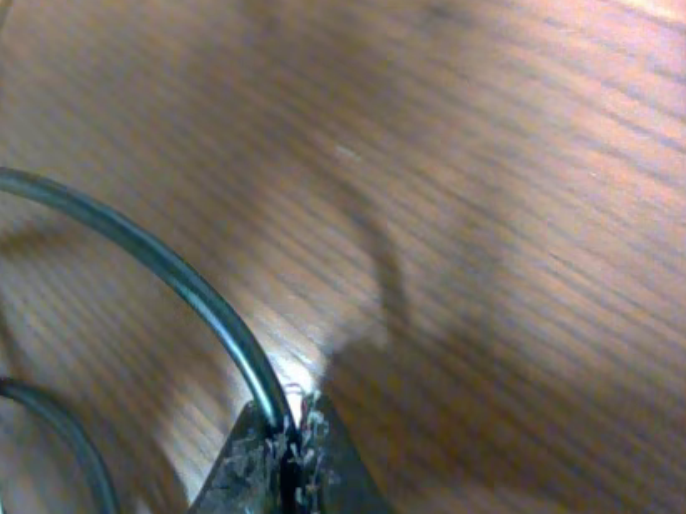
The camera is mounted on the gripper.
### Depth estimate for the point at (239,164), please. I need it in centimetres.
12.1

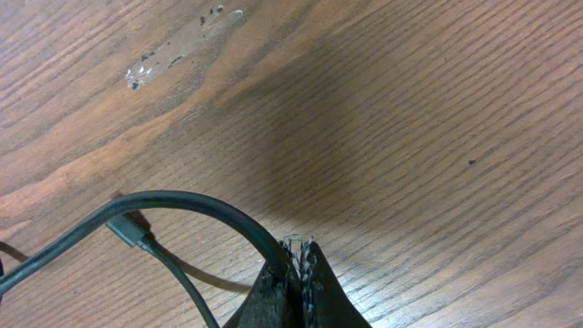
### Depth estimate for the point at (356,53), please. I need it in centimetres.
16.1

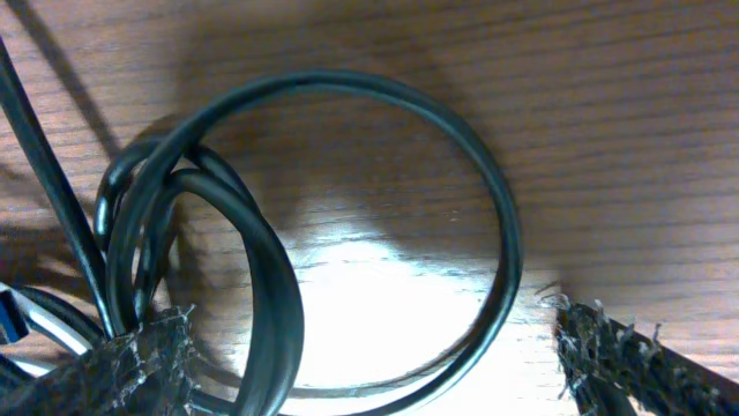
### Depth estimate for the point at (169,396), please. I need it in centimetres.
8.7

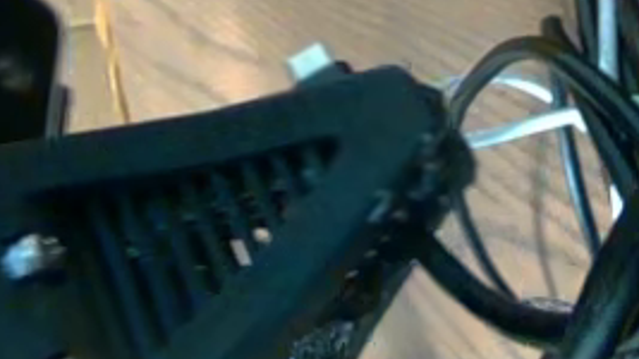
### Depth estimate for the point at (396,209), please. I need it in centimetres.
11.4

